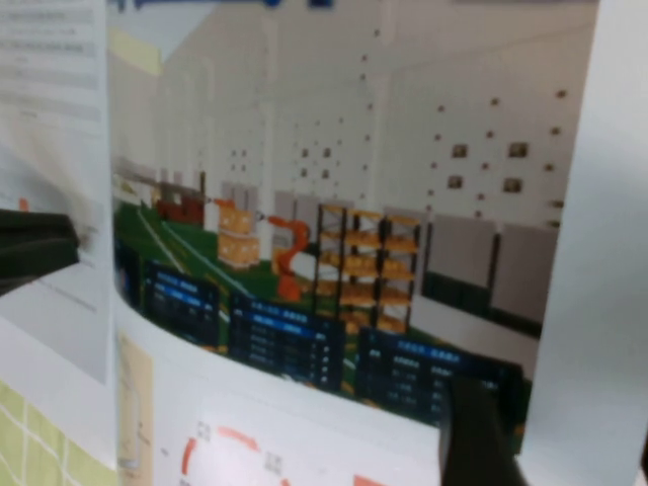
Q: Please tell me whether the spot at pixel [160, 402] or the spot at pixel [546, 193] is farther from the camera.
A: The spot at pixel [160, 402].
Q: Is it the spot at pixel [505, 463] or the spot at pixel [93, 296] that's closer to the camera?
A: The spot at pixel [505, 463].
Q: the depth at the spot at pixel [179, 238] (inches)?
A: 6.2 inches.
